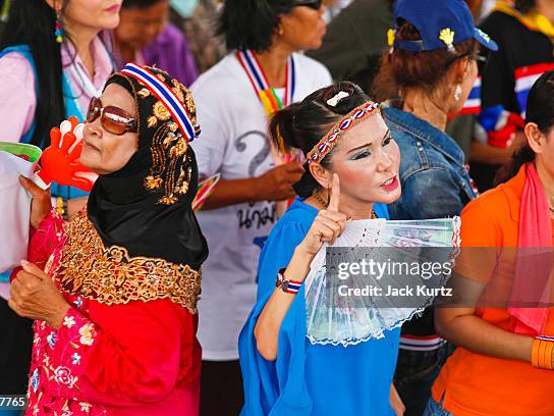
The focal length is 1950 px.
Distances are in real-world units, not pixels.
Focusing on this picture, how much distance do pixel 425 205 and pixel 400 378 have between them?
0.88 metres

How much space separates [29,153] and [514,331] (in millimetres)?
1656

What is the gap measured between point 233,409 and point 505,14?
2735 mm

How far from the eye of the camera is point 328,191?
19.1 ft

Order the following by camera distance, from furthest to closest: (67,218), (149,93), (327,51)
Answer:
1. (327,51)
2. (67,218)
3. (149,93)

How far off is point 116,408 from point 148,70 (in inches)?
38.2

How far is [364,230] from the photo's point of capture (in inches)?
224

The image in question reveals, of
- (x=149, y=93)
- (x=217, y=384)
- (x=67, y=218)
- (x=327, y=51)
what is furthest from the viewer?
(x=327, y=51)

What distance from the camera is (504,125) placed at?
9551 mm

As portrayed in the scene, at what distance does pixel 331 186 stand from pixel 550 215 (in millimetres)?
934

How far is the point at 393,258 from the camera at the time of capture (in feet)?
19.2

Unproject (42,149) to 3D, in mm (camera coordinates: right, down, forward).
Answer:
(-831, -207, 6915)

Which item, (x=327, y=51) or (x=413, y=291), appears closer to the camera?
(x=413, y=291)

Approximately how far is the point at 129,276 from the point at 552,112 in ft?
5.44

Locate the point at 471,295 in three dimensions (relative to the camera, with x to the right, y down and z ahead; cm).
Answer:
(62, 28, 624)

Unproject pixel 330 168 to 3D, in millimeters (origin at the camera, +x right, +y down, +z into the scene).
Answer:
(156, -114, 5696)

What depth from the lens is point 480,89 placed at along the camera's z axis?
9.34 m

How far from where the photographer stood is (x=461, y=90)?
7.35 m

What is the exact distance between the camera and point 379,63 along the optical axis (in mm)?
8588

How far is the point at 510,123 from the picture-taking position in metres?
9.60

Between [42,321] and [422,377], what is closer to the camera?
[42,321]

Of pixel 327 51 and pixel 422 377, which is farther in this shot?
pixel 327 51

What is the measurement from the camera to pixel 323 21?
8798 mm
